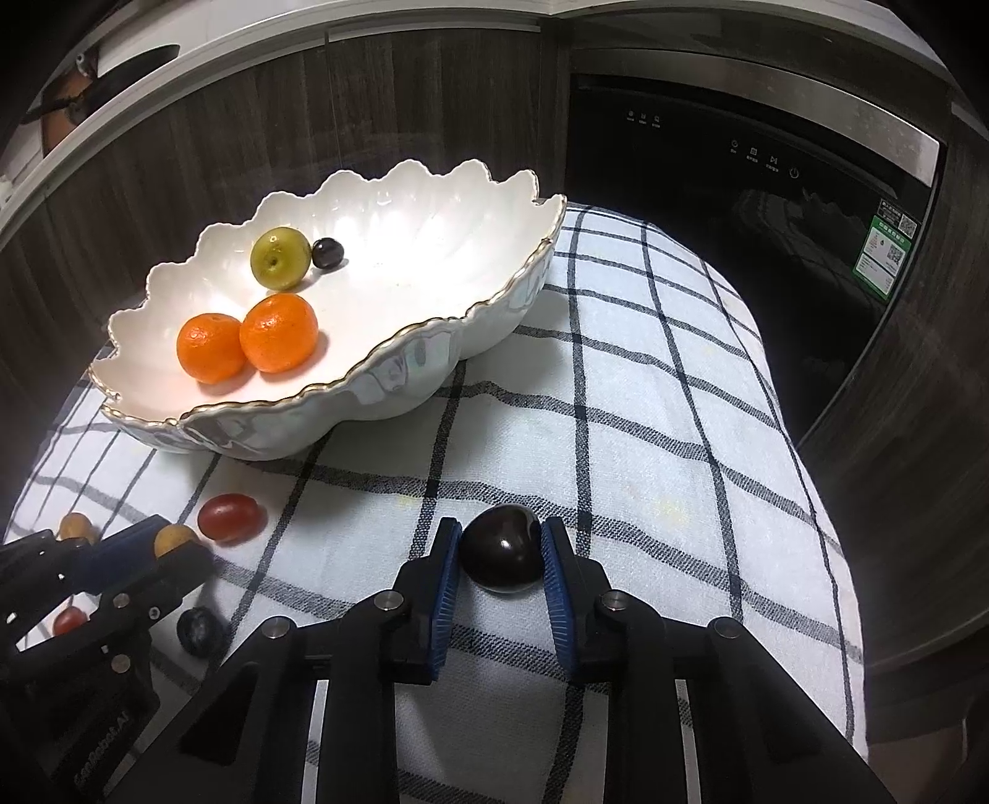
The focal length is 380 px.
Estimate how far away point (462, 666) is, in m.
0.101
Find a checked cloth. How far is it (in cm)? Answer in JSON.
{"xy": [626, 414], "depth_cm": 16.4}
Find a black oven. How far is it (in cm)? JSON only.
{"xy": [771, 202], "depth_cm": 27.8}
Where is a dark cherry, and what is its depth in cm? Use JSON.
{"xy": [499, 545], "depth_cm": 10.9}
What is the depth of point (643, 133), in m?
0.392
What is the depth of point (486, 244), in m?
0.228
